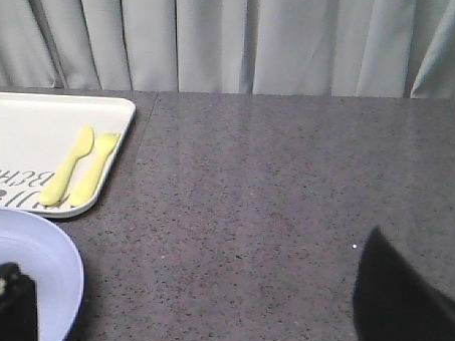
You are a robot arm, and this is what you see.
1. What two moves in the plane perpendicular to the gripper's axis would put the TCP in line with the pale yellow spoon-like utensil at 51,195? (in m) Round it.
0.14 m to the left and 0.14 m down
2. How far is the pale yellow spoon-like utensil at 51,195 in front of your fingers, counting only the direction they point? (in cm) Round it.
37 cm
